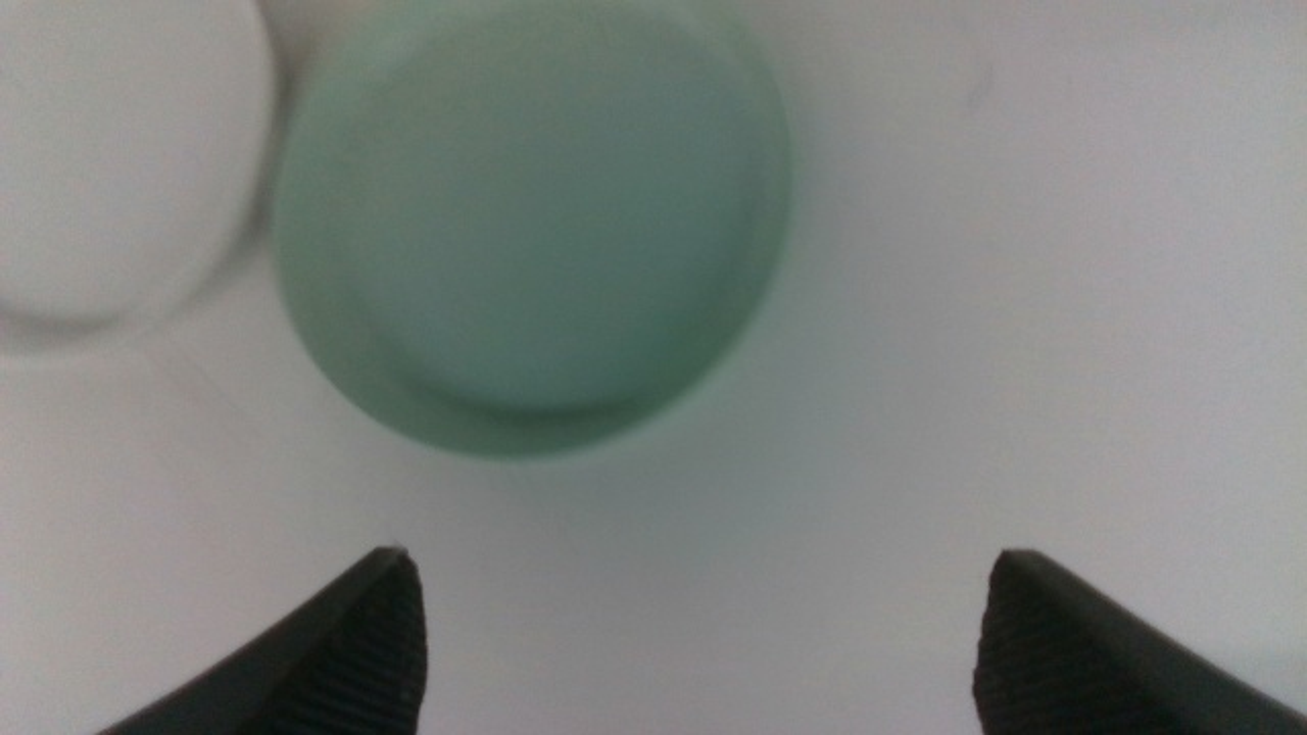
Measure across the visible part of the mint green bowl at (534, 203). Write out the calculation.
True size ≈ 18.3 cm
Edges: (274, 227), (783, 227)
Apparent size = 783 - 274 = 509 px
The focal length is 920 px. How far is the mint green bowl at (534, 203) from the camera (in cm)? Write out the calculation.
Distance = focal length · true size / apparent size = 920 · 18.3 / 509 = 33.1 cm
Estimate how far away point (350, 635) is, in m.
0.094
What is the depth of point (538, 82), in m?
0.333
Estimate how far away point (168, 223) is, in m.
0.341
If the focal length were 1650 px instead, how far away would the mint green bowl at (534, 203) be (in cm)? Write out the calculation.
Distance = focal length · true size / apparent size = 1650 · 18.3 / 509 = 59.3 cm
